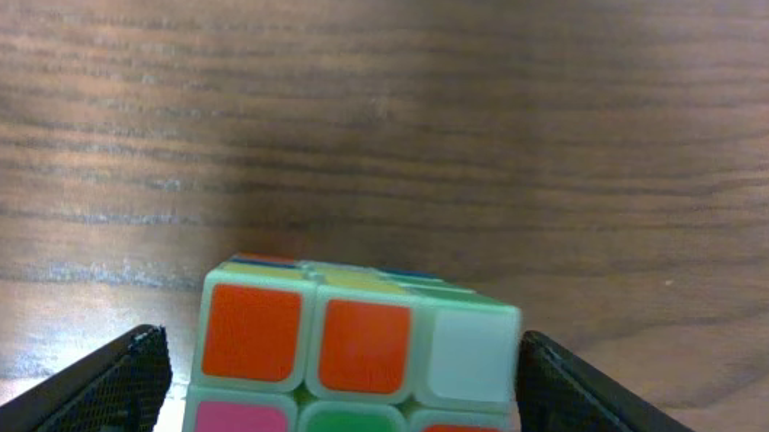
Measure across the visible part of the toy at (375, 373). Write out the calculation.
Actual size ≈ 5.4 cm
Opposite edges: (195, 354), (512, 389)
Apparent size = √((512 − 195)² + (389 − 354)²) = 319 px
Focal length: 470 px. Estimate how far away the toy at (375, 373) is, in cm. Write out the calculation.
Distance = focal length × actual size / apparent size = 470 × 5.4 / 319 = 8.0 cm
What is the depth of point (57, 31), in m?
0.131
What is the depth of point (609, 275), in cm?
14.6
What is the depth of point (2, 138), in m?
0.127
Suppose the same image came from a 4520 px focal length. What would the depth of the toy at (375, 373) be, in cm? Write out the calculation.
Distance = focal length × actual size / apparent size = 4520 × 5.4 / 319 = 76.5 cm
